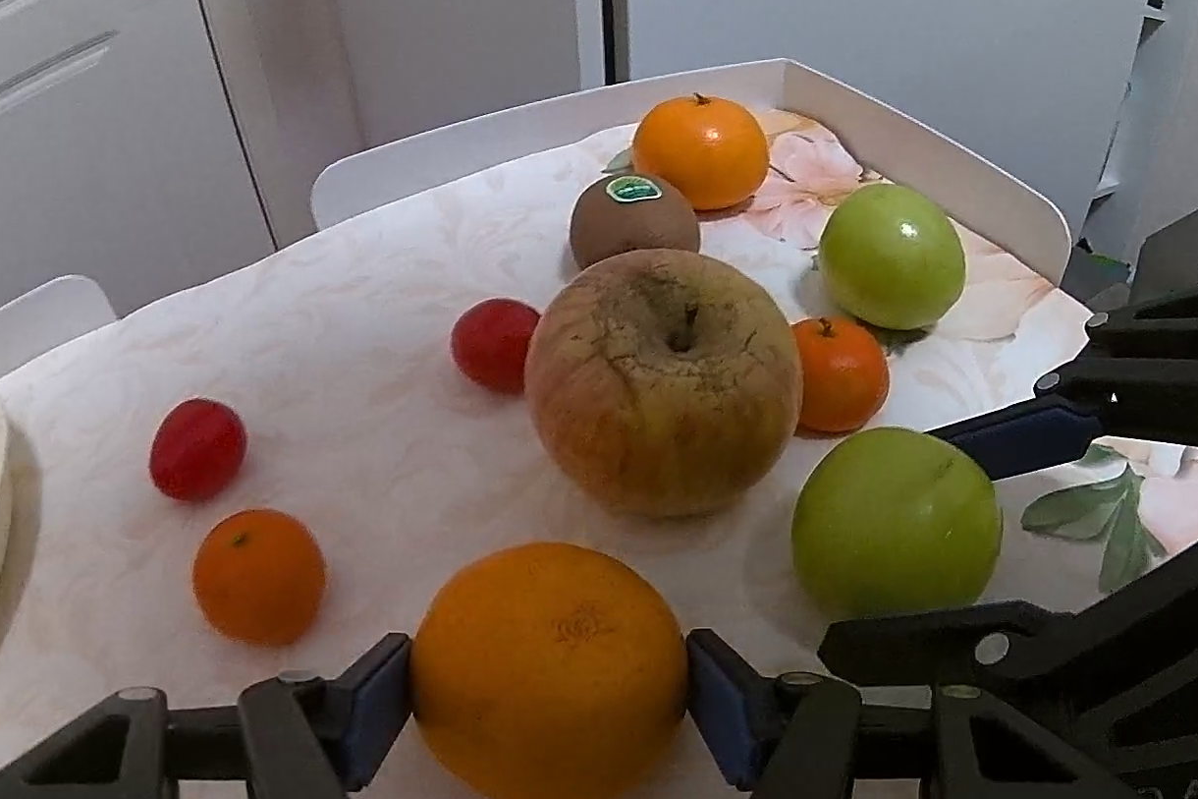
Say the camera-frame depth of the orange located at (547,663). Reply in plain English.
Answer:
The orange located at (547,663) sits about 126 millimeters away.
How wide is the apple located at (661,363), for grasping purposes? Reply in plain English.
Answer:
67 millimeters, roughly.
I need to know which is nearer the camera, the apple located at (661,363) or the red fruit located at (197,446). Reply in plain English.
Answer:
The apple is closer.
